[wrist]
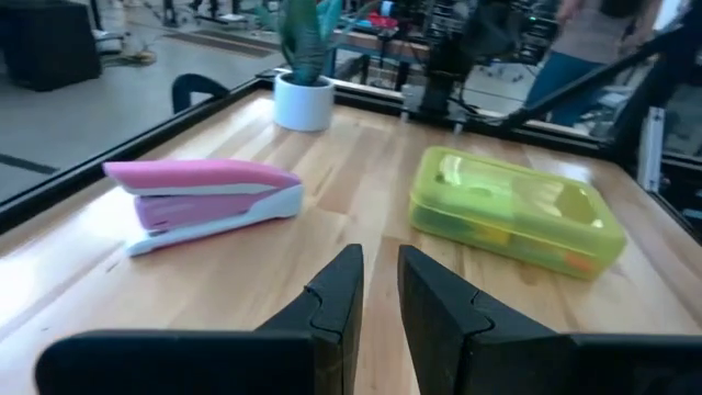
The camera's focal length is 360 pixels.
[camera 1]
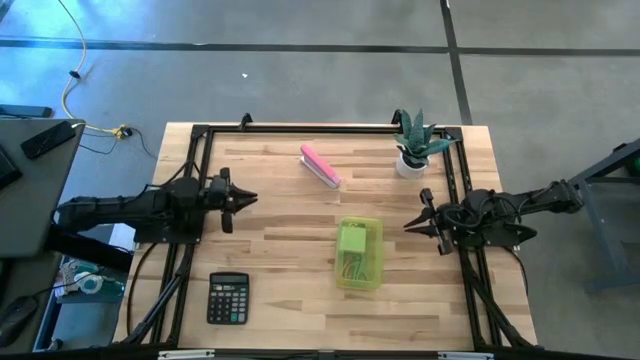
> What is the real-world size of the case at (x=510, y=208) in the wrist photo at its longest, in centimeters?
20.9 centimetres
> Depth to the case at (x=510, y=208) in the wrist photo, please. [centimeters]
35.8 centimetres
